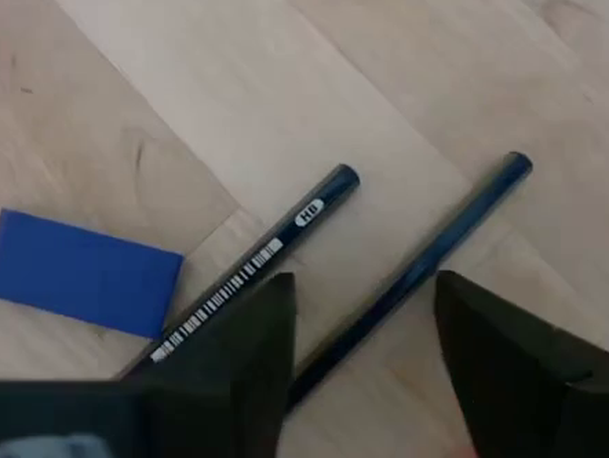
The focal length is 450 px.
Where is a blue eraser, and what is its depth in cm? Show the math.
Position in the image: (87, 276)
Endpoints: (67, 315), (89, 232)
Apparent span = sqrt((89 - 67)**2 + (315 - 232)**2) = 86 px
Actual span ~ 1.9 cm
Distance from the camera = focal length * actual span / apparent span = 450 * 1.9 / 86 = 9.9 cm
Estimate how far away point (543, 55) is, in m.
0.116
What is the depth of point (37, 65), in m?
0.109
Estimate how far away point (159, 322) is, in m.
0.098
